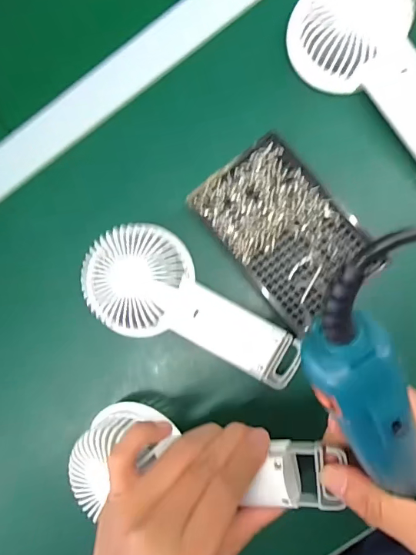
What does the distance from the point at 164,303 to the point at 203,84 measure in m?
0.254

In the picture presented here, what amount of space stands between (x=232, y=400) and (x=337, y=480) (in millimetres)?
121

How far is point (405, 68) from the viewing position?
323 millimetres

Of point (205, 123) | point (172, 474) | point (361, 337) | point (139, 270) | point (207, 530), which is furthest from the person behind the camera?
point (205, 123)

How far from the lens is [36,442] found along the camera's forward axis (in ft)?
1.802

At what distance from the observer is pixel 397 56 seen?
32.2cm

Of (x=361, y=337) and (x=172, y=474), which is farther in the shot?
(x=172, y=474)

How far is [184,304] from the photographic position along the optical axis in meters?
0.319

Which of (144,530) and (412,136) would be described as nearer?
(144,530)

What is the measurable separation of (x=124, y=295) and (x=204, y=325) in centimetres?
6.4

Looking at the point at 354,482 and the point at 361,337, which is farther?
the point at 354,482

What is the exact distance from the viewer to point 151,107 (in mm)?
438

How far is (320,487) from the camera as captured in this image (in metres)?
0.252

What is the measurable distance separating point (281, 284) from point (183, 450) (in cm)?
14.6

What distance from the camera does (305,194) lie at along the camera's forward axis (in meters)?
0.337

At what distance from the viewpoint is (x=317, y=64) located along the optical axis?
0.340 m

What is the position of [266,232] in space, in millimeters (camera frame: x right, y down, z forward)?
(45, -35, 337)

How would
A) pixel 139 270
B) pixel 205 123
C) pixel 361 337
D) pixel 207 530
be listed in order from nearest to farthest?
pixel 361 337, pixel 207 530, pixel 139 270, pixel 205 123

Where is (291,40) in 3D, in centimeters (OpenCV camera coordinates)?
(6.7, -19.1, 35.3)

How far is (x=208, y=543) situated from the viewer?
21.8 cm

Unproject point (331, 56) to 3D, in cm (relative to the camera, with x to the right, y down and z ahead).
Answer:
(9.4, -16.9, 33.5)

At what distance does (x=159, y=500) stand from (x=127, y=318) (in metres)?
0.130

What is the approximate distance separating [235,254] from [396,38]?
0.195 m
